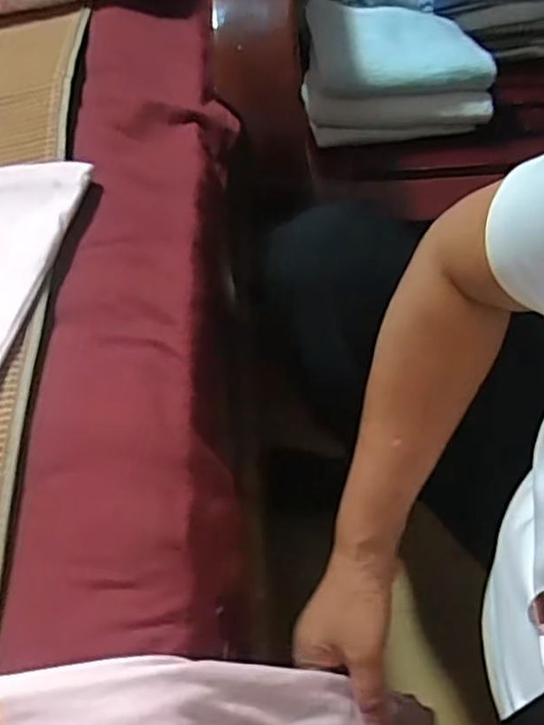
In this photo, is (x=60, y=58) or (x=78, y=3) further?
(x=78, y=3)

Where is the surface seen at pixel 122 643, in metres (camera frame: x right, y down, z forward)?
(-0.086, 0.162, 0.429)

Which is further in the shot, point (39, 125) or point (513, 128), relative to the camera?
point (513, 128)

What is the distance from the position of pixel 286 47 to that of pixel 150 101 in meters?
0.158

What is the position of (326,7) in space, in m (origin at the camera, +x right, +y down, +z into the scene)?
(0.064, -0.421, 0.818)

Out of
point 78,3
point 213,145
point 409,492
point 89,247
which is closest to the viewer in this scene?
point 409,492

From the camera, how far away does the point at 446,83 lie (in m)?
0.734

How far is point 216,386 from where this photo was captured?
0.669 meters

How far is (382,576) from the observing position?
502 millimetres

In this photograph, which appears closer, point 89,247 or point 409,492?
point 409,492

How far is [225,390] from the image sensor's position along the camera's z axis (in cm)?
67.4

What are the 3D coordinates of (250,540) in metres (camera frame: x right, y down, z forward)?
(-0.018, 0.161, 0.663)

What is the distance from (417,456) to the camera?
0.486 m

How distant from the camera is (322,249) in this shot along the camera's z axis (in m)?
0.586

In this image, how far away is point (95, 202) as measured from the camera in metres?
0.612

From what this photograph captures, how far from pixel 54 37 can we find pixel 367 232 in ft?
1.279

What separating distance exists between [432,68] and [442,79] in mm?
16

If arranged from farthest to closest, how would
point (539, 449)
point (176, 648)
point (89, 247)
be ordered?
point (89, 247) → point (176, 648) → point (539, 449)

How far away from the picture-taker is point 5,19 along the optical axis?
774 millimetres

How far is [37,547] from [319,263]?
302 millimetres

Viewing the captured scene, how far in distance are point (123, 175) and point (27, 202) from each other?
8.3 cm

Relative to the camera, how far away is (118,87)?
2.230ft

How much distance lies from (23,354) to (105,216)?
14.4 cm
